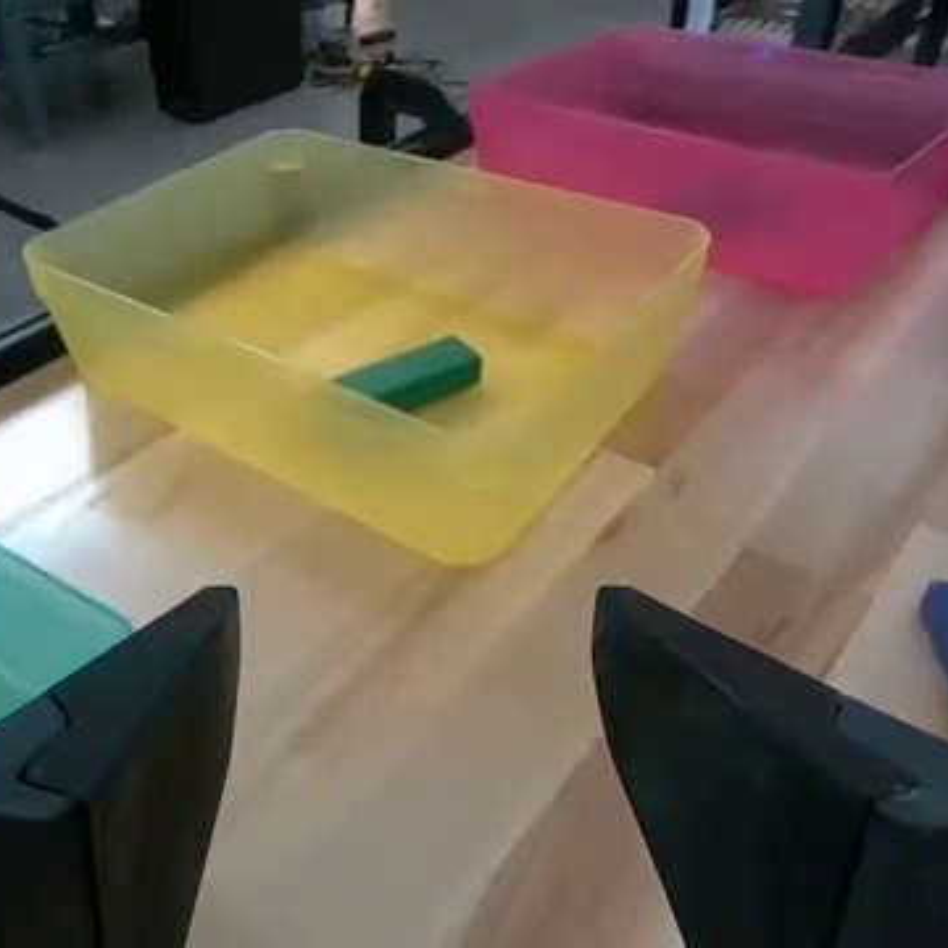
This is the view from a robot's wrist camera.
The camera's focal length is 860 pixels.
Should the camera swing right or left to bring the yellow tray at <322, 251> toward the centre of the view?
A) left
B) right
A)
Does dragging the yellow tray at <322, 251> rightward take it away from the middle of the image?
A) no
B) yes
A)
